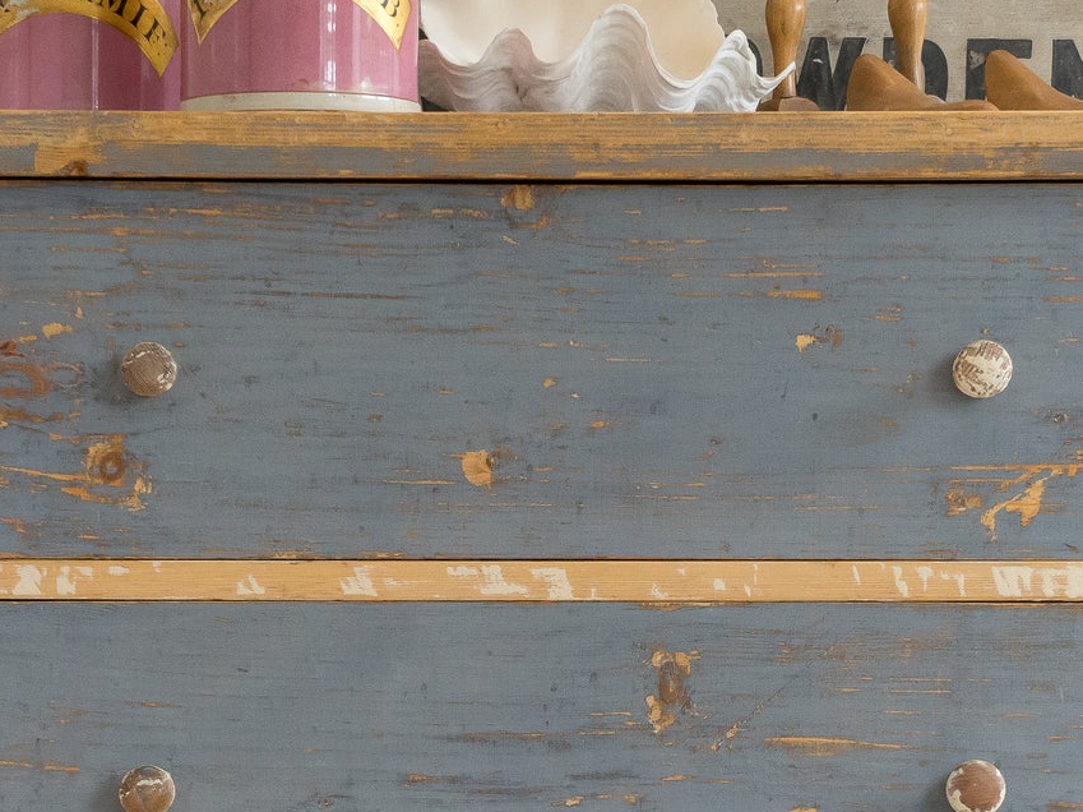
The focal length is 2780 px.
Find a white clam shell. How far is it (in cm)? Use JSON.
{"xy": [579, 30], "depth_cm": 181.8}
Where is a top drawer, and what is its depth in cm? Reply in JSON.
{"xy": [570, 367], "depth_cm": 160.4}
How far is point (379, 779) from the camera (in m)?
1.61
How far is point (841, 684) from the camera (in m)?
1.61
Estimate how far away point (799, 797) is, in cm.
160.6
